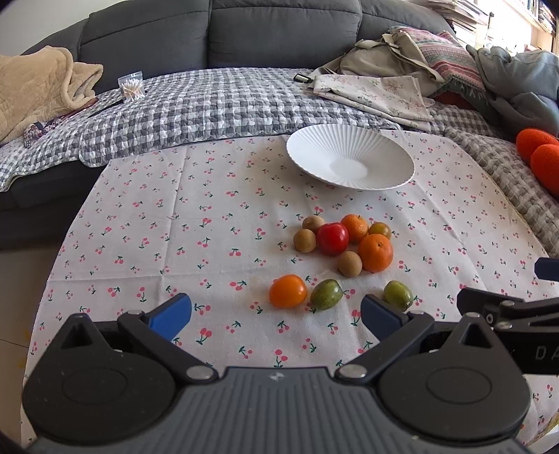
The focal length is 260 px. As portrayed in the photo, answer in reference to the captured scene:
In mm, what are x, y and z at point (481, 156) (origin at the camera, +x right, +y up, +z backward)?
(470, 179, -438)

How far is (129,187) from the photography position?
40.2cm

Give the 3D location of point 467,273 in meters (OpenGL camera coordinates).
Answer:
(0.255, -0.051, -0.276)

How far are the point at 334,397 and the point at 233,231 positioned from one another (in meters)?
0.296

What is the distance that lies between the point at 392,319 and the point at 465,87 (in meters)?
0.865

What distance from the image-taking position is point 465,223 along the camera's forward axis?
342mm

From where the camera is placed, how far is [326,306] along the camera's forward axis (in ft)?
0.806

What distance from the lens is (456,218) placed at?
1.158 feet

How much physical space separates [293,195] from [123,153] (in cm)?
38.9

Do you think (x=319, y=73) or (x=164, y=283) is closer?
(x=164, y=283)

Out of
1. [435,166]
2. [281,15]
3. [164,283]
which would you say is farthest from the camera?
[281,15]

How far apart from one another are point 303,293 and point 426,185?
32.7 centimetres

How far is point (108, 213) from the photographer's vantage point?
1.170ft

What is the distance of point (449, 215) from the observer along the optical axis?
359 mm

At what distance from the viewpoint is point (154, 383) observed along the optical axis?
5.2 centimetres

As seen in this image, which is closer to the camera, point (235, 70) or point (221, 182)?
point (221, 182)

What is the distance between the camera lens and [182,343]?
0.756ft

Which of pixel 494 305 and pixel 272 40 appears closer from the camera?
pixel 494 305

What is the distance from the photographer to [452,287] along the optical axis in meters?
0.267

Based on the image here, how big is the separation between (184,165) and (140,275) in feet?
0.786

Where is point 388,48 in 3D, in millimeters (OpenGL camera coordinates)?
(384, 638, -660)

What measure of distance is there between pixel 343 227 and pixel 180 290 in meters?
0.197

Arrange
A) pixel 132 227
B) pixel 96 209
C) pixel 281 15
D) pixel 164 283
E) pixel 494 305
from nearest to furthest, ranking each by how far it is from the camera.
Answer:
pixel 494 305 < pixel 164 283 < pixel 132 227 < pixel 96 209 < pixel 281 15
